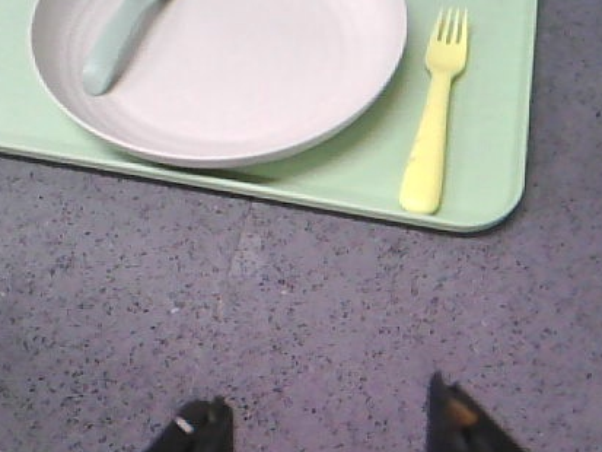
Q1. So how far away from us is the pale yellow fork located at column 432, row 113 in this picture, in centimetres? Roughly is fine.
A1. The camera is 42 centimetres from the pale yellow fork located at column 432, row 113.

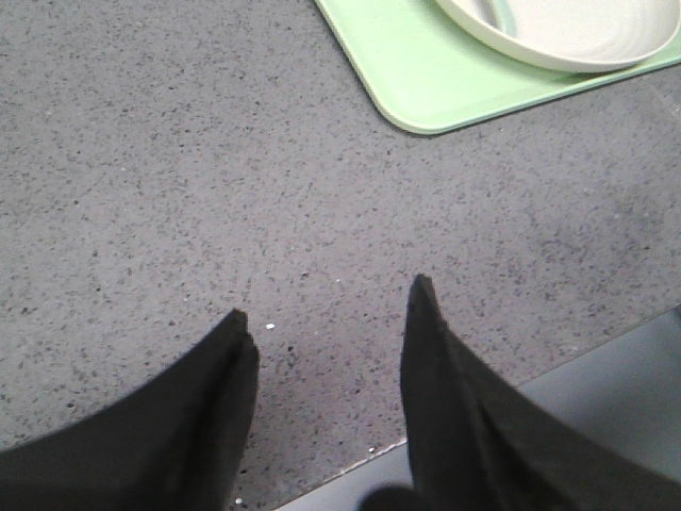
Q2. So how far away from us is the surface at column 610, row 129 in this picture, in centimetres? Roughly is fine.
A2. The camera is 38 centimetres from the surface at column 610, row 129.

